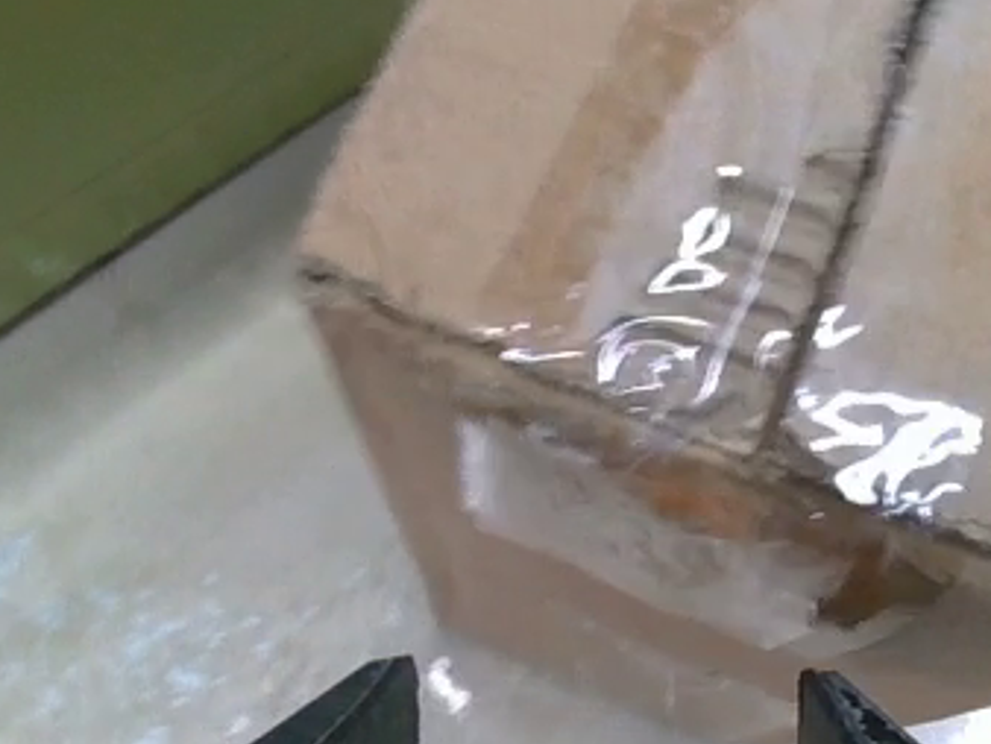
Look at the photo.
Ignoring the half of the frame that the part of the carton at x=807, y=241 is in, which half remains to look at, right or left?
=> left
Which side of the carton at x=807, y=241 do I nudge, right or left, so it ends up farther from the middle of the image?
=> left
